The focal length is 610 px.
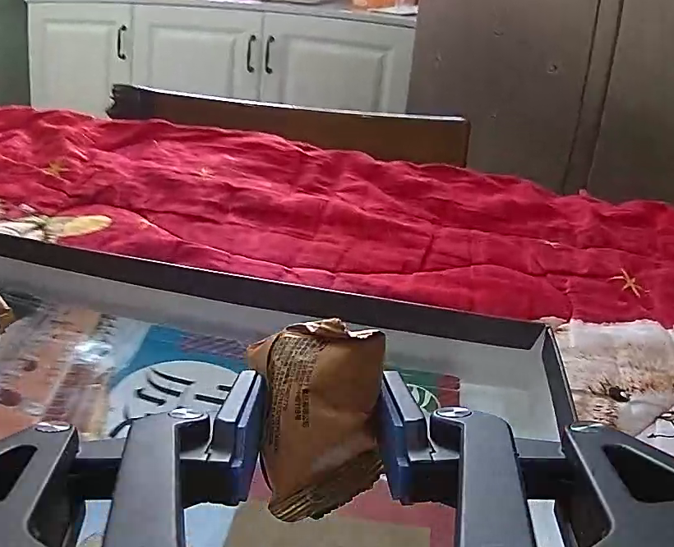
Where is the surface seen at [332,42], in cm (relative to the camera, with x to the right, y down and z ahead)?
(-1.1, -66.4, 167.9)

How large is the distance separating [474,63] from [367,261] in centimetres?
102.5

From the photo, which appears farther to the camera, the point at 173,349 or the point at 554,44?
the point at 554,44

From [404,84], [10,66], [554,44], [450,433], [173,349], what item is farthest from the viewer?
[10,66]

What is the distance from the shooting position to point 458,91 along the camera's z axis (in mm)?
1320

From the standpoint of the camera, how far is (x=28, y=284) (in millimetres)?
315

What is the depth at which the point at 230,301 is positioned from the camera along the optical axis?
1.001ft

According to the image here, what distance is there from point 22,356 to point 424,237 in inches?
11.09

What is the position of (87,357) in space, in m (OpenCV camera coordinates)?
(-0.121, 0.042, 0.281)

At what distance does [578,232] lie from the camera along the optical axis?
1.570 ft

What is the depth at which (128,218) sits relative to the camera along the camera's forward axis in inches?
16.93

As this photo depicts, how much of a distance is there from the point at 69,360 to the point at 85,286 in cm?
5.0

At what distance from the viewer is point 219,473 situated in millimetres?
95

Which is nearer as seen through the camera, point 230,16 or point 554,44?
point 554,44

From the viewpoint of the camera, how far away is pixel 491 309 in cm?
37.0

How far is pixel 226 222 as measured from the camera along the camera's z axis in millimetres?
438

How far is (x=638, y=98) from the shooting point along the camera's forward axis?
4.007 ft

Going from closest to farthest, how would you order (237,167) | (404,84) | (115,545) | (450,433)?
1. (115,545)
2. (450,433)
3. (237,167)
4. (404,84)

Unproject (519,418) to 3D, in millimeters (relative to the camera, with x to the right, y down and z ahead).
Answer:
(85, 68, 270)

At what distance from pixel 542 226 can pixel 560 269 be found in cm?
7.5

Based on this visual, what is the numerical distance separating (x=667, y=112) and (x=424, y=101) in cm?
57.0

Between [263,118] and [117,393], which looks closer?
[117,393]

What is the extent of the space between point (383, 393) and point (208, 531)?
121 millimetres
